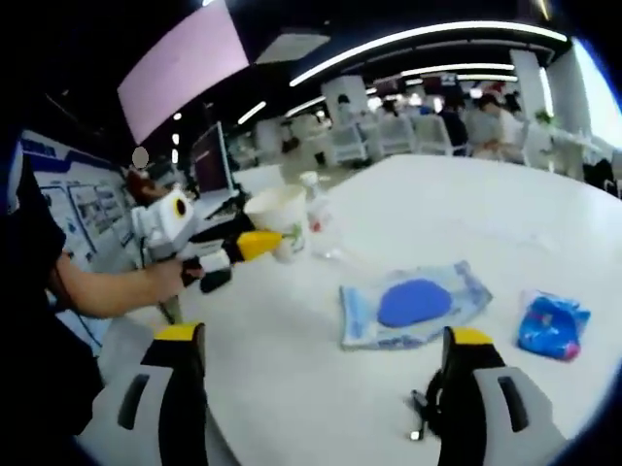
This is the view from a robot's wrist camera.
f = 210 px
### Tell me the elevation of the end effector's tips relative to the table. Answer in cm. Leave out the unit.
14.3

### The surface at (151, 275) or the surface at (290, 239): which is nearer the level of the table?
surface at (290, 239)

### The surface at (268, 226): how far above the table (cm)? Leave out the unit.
17.1

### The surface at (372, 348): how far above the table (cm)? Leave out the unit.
0.0

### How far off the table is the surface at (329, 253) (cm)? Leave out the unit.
0.0

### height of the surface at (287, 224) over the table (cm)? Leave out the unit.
16.6

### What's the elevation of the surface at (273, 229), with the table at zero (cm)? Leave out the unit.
16.7

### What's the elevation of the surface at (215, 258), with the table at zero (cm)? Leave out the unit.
16.9

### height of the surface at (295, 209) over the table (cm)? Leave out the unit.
17.7

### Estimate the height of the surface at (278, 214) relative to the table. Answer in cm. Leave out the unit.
18.1

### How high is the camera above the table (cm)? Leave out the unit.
25.4

